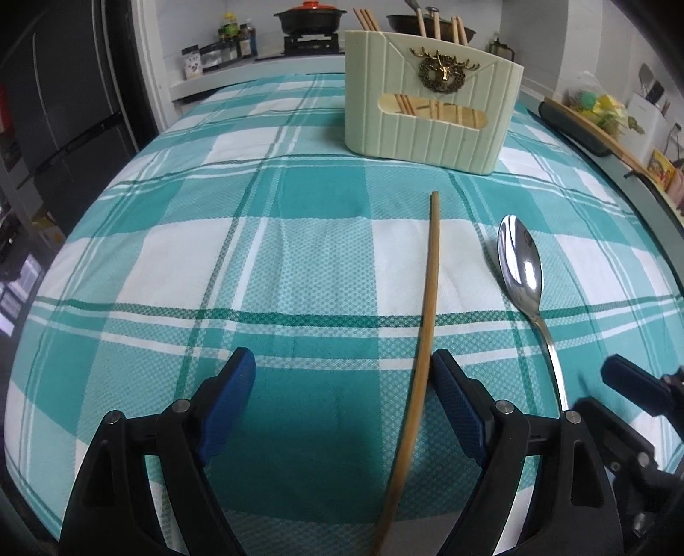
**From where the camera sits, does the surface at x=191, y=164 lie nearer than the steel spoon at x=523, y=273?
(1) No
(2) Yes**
(1)

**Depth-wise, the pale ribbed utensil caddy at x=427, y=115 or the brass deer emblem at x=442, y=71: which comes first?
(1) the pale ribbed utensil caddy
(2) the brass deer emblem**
(2)

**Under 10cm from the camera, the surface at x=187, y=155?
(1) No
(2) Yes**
(1)

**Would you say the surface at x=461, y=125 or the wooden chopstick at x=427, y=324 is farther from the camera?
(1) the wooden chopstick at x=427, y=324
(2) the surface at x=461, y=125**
(2)

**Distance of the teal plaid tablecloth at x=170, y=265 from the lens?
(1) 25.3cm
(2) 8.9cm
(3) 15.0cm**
(3)

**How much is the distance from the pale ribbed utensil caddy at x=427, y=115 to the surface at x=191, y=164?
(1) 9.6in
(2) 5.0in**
(1)

